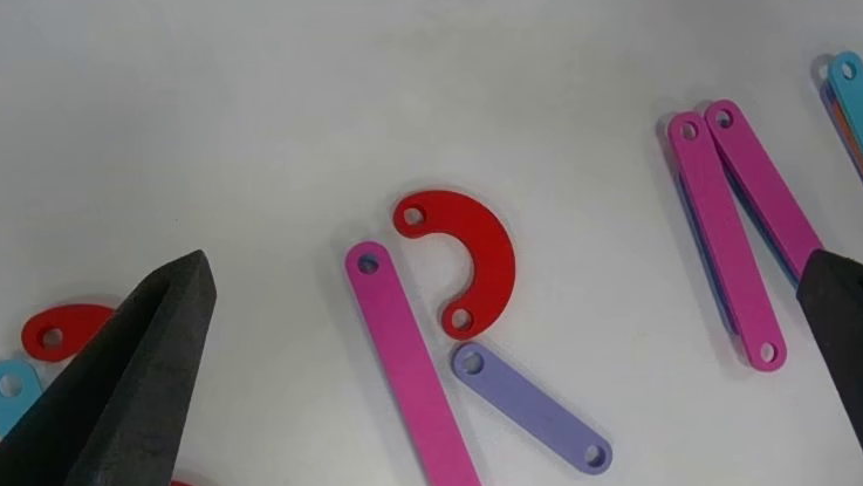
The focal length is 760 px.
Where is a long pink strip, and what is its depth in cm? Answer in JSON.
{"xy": [703, 176], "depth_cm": 35.8}
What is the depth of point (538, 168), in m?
0.35
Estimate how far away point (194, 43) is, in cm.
32.8
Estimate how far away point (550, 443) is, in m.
0.34
